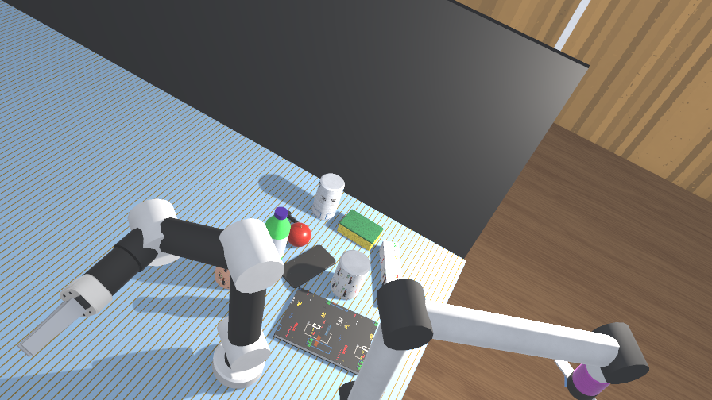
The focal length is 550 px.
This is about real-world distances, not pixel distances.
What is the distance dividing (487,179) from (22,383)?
1.218 meters

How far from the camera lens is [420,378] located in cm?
221.5

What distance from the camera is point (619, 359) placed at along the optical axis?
87.7cm

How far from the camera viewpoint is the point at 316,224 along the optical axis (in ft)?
4.894

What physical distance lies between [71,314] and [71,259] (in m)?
0.454

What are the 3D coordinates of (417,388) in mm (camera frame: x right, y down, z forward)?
(243, 744, 2181)

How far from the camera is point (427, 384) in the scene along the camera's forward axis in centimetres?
220.3

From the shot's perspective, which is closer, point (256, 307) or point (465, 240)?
point (256, 307)

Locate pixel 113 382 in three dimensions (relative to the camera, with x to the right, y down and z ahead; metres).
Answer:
(-0.472, 0.356, 1.075)

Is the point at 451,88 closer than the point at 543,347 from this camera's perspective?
No

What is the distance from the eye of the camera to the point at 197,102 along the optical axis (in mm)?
1954

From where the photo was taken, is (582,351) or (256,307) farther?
(256,307)

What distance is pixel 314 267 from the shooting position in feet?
4.526

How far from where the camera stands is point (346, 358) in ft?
4.025

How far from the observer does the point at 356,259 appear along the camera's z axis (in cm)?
129.9

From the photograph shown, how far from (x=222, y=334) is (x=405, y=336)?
0.462 m

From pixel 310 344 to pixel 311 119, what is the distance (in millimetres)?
789

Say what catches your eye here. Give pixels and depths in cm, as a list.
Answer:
- sponge [360,229]: 146.8 cm
- phone [307,266]: 137.8 cm
- can [350,274]: 127.4 cm
